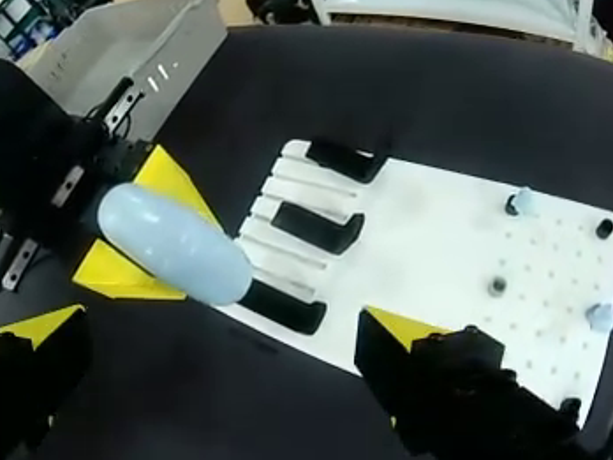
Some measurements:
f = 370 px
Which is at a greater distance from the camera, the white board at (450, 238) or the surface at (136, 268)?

the white board at (450, 238)

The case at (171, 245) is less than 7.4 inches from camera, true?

yes

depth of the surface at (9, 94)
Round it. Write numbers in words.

five inches

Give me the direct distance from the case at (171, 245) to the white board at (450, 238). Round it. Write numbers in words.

eight inches

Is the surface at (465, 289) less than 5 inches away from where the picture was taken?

no

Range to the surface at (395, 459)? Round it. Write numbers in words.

eight inches

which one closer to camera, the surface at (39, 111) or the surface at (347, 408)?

the surface at (39, 111)

